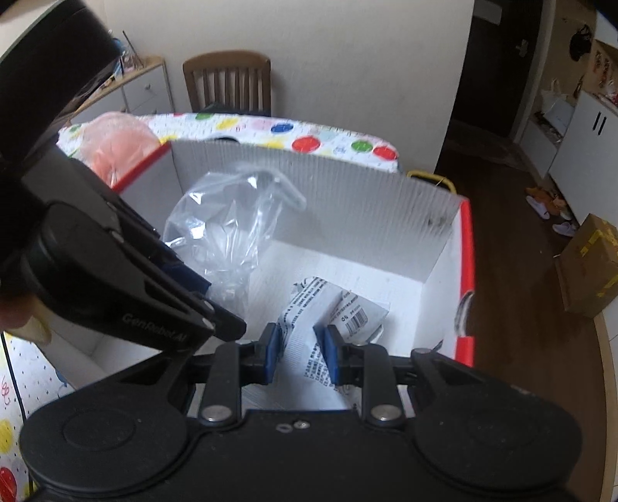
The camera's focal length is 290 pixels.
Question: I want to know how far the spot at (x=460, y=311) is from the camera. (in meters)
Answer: Somewhere near 0.139 meters.

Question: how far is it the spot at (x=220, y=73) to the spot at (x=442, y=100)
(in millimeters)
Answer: Around 954 millimeters.

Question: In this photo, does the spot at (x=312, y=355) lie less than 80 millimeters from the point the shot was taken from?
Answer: No.

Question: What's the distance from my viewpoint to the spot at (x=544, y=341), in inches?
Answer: About 38.0 inches from the camera.

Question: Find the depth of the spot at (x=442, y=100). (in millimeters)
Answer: It's roughly 927 millimeters from the lens.

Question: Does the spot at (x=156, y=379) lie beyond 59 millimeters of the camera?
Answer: Yes.

